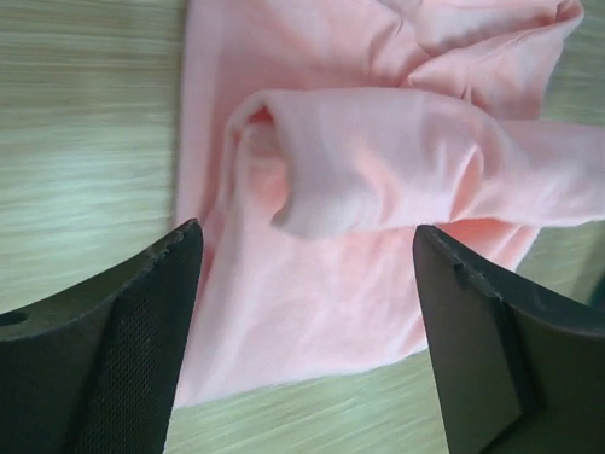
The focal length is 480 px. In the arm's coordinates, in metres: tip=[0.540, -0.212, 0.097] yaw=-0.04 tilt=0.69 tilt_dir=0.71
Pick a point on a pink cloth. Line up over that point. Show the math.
Pink cloth: pixel (371, 59)
Where the gripper would land: (250, 178)
Offset right in the image ≈ 0.076 m
Offset up in the image ≈ 0.035 m
Image right, in the arm's axes = (cos(yaw), sin(yaw)) = (cos(-0.04), sin(-0.04)) = (0.999, -0.040)
Image up, in the arm's axes = (-sin(yaw), cos(yaw)) = (0.040, 0.999)
Move = offset right * image right + offset up * image up = 0.076 * (0.999, -0.040) + 0.035 * (0.040, 0.999) = (0.077, 0.032) m
Goal = tip + move = (0.540, -0.212) + (0.077, 0.032) = (0.617, -0.180) m
Distance to move = sqrt(0.077^2 + 0.032^2) = 0.083 m
Lined up before the move (within 0.02 m)? 0.083 >= 0.02, so no
